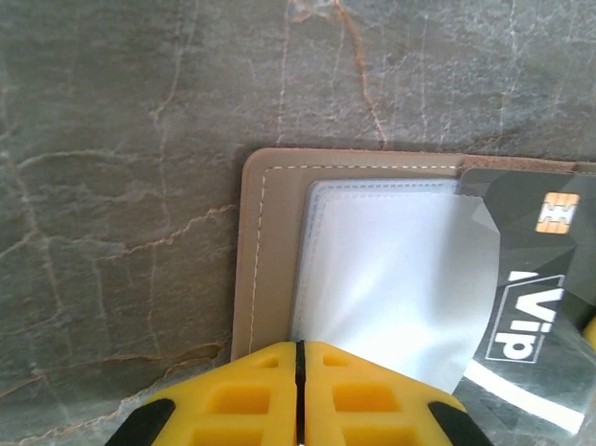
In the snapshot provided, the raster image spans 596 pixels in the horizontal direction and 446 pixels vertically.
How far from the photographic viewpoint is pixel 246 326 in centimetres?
8.8

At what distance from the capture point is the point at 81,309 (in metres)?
0.074

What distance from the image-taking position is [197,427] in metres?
0.057

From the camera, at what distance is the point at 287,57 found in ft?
0.233

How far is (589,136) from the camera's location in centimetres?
11.8

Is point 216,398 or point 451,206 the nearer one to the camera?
point 216,398

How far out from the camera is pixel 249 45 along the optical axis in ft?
0.221

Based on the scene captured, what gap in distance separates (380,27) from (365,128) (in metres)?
0.020

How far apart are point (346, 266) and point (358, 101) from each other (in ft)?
0.120

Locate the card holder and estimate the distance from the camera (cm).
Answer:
(254,259), 8.2 cm

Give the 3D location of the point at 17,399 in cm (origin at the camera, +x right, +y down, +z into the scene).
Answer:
(-5.7, 3.6, 7.6)

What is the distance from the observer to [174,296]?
0.267 ft

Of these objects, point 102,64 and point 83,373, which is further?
point 83,373

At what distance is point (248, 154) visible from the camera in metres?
0.075

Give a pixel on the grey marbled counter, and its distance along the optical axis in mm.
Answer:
(107, 134), 64 mm

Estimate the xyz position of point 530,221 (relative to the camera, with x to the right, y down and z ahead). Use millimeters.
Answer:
(59, 0, 96)

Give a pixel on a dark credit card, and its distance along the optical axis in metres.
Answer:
(525, 278), 0.102 metres

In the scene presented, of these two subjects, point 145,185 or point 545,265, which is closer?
point 145,185

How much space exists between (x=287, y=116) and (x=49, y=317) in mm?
61
